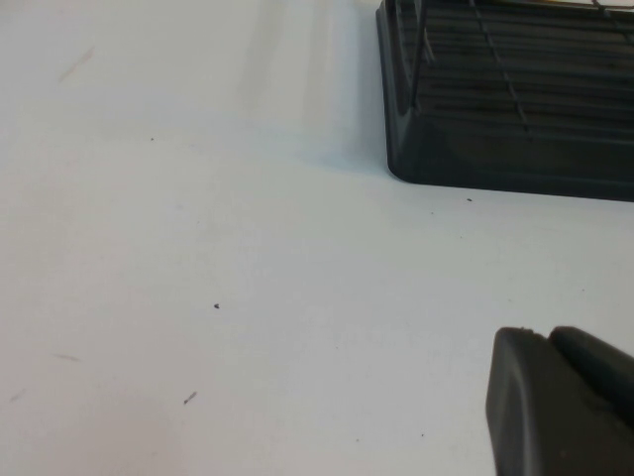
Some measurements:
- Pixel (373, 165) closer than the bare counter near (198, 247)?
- No
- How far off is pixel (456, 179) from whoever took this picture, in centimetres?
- Close to 37.6cm.
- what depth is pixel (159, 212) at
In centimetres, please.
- I'd say 35.8cm.
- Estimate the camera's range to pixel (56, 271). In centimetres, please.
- 32.5cm.
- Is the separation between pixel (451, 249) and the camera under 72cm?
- Yes
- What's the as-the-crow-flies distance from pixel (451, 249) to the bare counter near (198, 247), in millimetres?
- Best guess: 142mm.
